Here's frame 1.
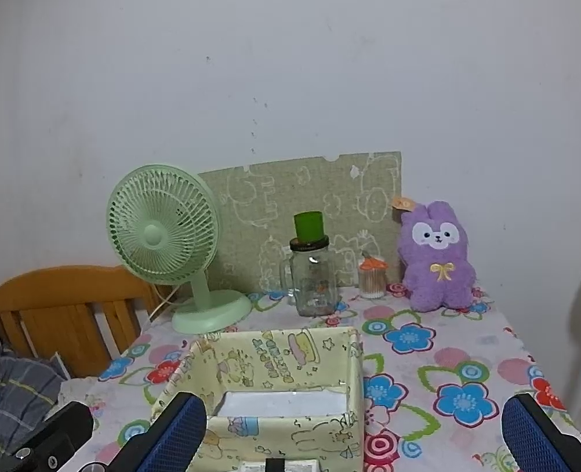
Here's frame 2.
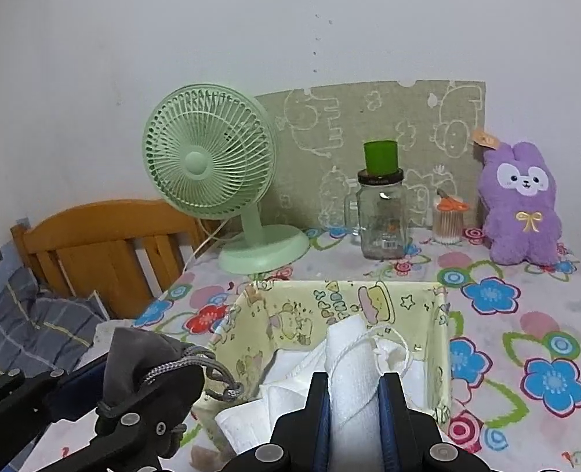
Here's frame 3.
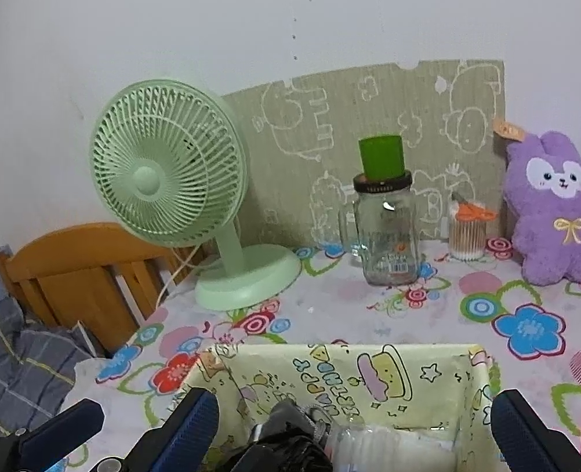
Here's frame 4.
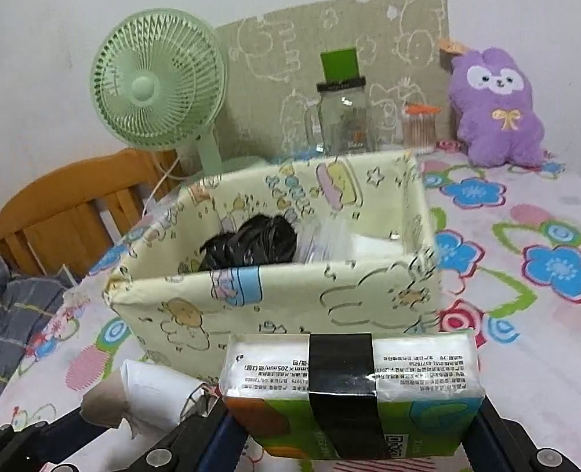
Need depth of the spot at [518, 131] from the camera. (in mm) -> Around 423 millimeters.
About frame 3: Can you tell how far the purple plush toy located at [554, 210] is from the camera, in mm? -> The depth is 352 millimeters.
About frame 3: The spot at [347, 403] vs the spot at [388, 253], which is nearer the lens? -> The spot at [347, 403], I think.
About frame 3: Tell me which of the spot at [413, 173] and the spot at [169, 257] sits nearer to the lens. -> The spot at [413, 173] is nearer.
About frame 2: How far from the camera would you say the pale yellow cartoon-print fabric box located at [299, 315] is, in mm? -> Estimated at 362 millimeters.
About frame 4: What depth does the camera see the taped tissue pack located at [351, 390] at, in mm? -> About 83 millimeters from the camera.
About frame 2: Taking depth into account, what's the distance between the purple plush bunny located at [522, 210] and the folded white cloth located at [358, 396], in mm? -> Roughly 503 millimeters in a straight line.
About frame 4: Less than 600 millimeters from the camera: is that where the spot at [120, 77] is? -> Yes
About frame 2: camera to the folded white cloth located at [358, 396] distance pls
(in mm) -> I'd say 101 millimeters.
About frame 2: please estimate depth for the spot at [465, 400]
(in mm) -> It's 284 millimeters away.
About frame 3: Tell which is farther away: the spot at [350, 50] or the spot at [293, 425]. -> My answer is the spot at [350, 50].
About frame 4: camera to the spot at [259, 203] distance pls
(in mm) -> About 316 millimeters from the camera.
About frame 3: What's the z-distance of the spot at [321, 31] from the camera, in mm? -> Roughly 476 millimeters from the viewpoint.
